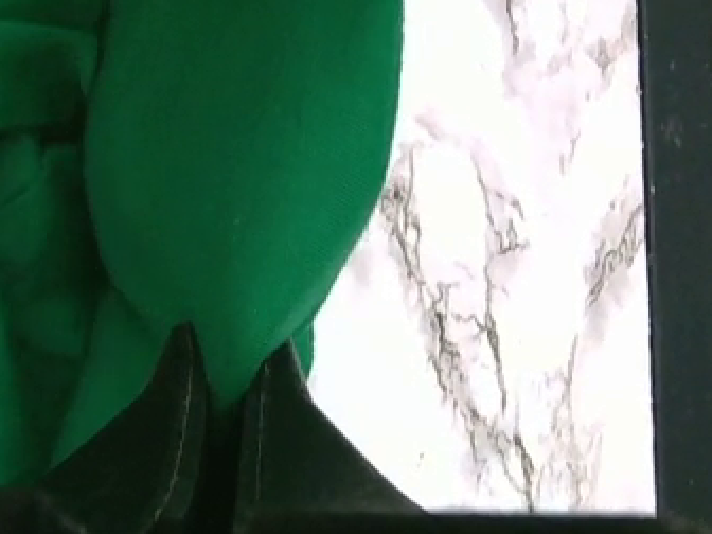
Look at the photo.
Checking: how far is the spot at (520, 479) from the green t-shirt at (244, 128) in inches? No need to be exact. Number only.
8
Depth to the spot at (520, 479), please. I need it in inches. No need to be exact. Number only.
11
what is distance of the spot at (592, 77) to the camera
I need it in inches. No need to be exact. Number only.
11
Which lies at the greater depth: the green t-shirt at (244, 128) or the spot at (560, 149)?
spot at (560, 149)
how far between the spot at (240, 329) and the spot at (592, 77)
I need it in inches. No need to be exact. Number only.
8
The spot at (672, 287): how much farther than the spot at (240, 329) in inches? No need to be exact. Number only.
8
